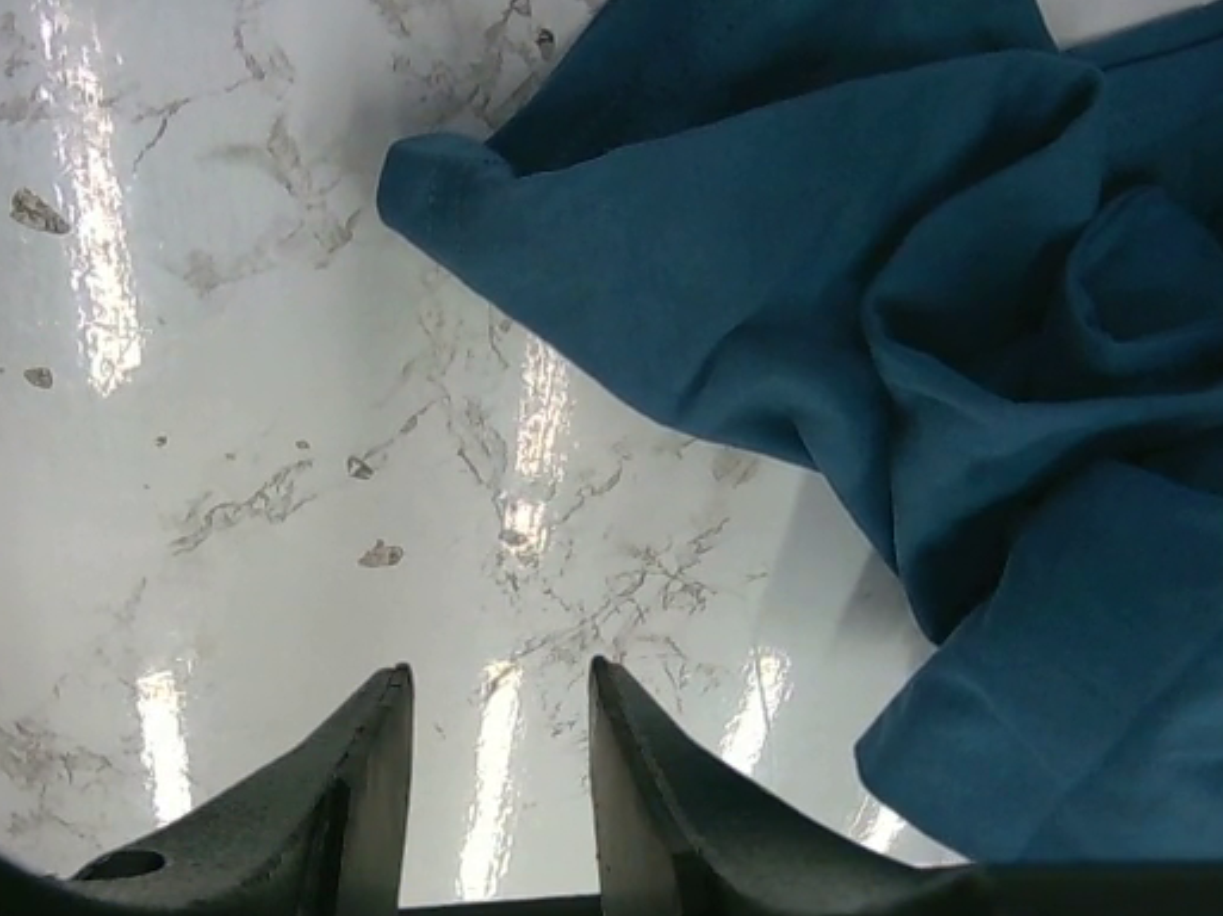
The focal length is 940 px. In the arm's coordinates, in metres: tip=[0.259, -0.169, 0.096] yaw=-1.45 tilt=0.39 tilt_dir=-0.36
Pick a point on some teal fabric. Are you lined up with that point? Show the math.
Teal fabric: pixel (899, 246)
Spot straight below the gripper: (430, 464)
Error right in the image ~ 0.099 m
Error up in the image ~ 0.050 m
Image right, in the arm's axes = (cos(yaw), sin(yaw)) = (cos(-1.45), sin(-1.45)) = (0.121, -0.993)
Image up, in the arm's axes = (-sin(yaw), cos(yaw)) = (0.993, 0.121)
Move = error right * image right + error up * image up = 0.099 * (0.121, -0.993) + 0.050 * (0.993, 0.121) = (0.062, -0.092) m
Target = tip + move = (0.259, -0.169) + (0.062, -0.092) = (0.321, -0.261) m
Length of the move = sqrt(0.062**2 + (-0.092)**2) = 0.111 m
Lined up (within 0.02 m)? 0.111 >= 0.02, so no
